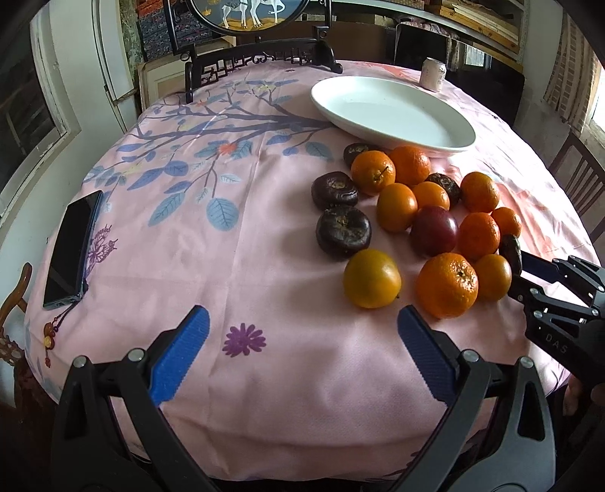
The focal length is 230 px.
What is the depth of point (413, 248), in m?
0.170
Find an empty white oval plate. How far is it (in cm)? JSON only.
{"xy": [393, 114], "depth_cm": 30.8}
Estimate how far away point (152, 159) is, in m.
0.261
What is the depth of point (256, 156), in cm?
24.2
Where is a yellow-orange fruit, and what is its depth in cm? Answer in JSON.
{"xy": [373, 278], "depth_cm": 12.6}
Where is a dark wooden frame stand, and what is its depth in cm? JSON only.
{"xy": [261, 57], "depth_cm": 44.3}
